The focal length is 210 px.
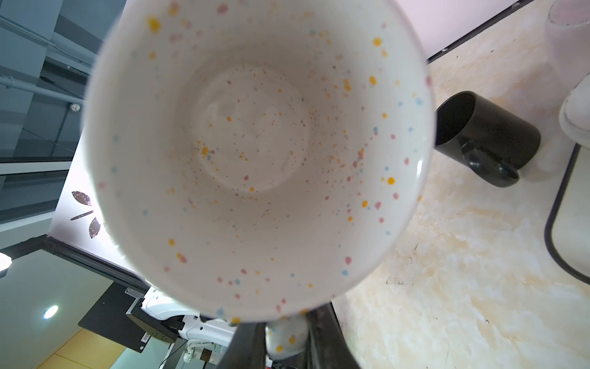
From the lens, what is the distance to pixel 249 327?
67mm

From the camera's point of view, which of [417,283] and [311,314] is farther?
[417,283]

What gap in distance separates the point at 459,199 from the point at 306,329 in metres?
0.380

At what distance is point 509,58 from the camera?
0.354 metres

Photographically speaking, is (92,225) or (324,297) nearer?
(324,297)

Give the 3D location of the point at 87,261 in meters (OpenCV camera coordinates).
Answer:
(-0.673, 0.275, 0.700)

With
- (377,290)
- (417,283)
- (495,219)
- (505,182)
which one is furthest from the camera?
(377,290)

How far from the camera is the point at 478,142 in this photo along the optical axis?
26.2 centimetres

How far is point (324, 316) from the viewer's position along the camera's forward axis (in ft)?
0.233

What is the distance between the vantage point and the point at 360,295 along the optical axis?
47.4 cm

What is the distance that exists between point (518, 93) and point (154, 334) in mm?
746

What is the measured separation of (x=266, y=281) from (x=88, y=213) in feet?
3.064

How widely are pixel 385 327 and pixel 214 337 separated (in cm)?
33.0

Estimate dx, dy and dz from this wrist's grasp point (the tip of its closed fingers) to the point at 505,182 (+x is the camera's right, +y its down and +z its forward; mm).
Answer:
(259, -43, 149)

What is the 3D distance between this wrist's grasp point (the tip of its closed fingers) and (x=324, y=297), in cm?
3.0

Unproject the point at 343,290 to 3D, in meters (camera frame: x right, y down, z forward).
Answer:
(0.019, 0.037, 0.071)

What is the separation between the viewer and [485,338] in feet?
0.771

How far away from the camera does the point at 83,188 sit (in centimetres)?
70.5

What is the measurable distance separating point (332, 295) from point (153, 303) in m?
0.428

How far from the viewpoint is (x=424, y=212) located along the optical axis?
0.395 m

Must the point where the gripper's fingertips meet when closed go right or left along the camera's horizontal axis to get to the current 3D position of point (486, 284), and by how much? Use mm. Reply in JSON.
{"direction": "right", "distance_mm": 247}

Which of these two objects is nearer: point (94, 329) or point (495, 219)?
point (495, 219)

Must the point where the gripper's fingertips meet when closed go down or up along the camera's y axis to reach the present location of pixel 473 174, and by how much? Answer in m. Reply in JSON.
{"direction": "up", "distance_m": 0.052}

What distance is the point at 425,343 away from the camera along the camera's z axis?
11.60 inches

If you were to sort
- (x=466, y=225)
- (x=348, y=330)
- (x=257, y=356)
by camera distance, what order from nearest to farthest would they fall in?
(x=257, y=356), (x=466, y=225), (x=348, y=330)

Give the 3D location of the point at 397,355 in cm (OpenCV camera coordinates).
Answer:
(17.6, 26.8, 32.7)

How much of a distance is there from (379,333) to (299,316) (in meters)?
0.414
